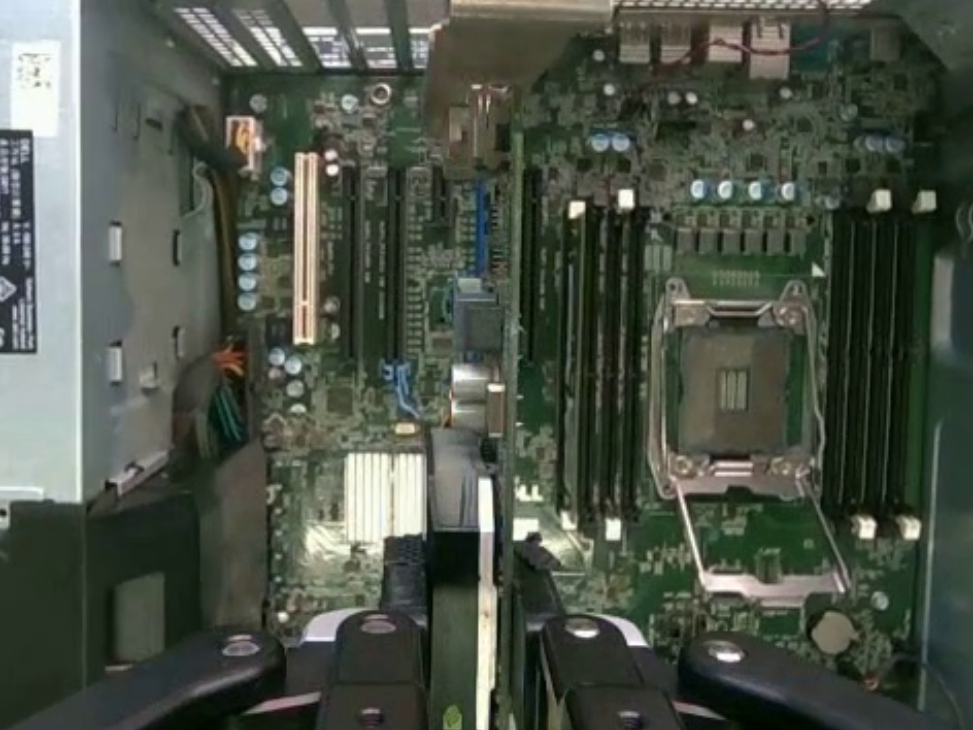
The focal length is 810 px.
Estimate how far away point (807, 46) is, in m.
0.364
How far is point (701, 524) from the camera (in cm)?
37.9
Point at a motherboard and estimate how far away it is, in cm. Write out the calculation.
Location: (687, 258)
Edges: (248, 352), (926, 352)
Apparent size = 926 - 248 = 678 px
Real size ~ 31.2 cm
Distance from the camera = focal length * real size / apparent size = 810 * 31.2 / 678 = 37.3 cm
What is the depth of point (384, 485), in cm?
37.7
